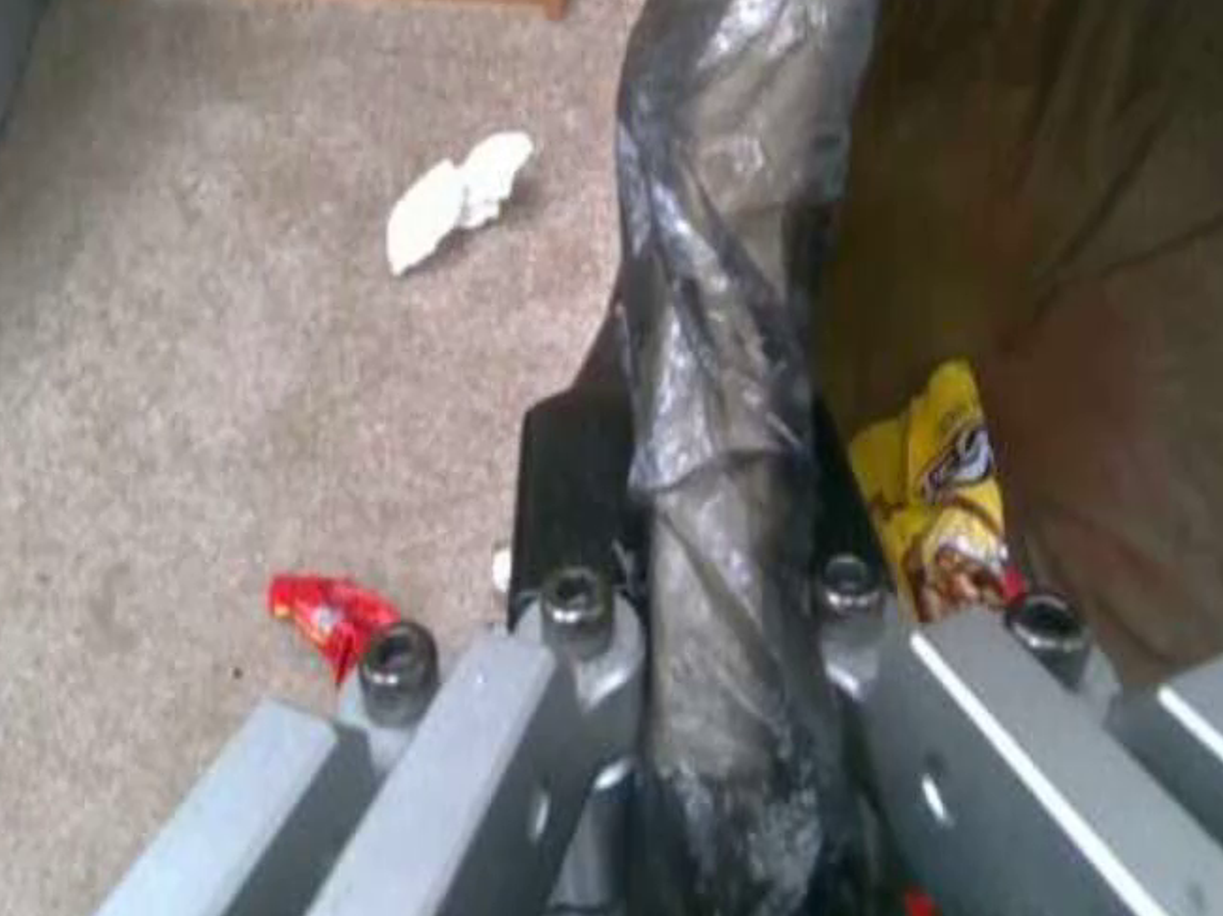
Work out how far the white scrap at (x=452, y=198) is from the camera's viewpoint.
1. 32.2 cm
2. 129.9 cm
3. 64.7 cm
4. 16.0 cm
3.
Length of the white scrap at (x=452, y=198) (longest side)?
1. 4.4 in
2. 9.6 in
1.
